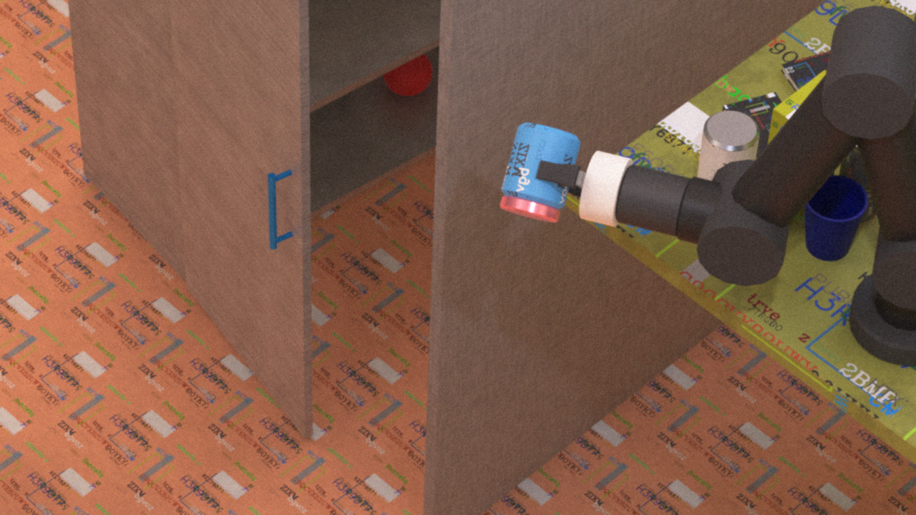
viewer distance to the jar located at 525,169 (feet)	11.1
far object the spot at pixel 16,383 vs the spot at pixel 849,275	spot at pixel 16,383
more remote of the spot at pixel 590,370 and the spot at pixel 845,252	spot at pixel 590,370
